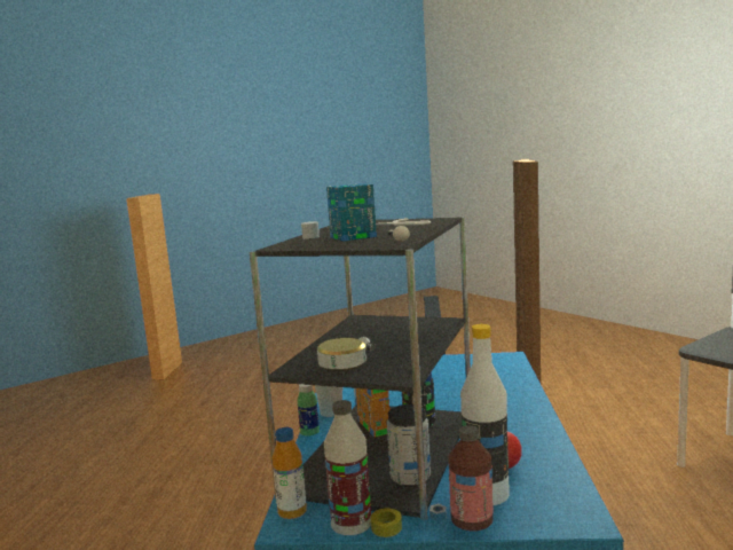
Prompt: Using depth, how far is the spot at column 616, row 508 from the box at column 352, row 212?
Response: 1.640m or so.

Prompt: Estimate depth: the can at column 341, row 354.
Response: Roughly 1.058m from the viewpoint.

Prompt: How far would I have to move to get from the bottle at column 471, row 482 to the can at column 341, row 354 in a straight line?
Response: Roughly 0.294m in a straight line.

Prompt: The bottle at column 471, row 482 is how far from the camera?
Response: It's roughly 0.956m from the lens.

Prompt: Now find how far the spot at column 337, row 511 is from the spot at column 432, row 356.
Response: Close to 0.308m.

